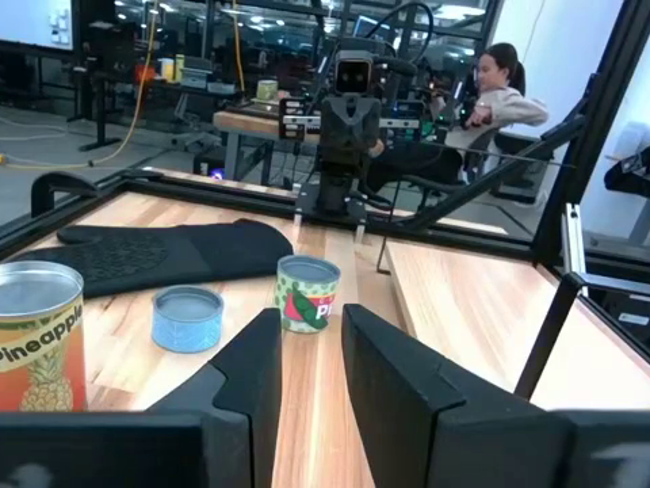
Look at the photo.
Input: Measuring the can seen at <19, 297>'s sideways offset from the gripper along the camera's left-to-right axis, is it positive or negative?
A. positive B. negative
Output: B
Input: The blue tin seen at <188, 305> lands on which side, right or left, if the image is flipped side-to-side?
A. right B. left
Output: A
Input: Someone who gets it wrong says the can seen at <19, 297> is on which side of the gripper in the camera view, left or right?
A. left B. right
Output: B
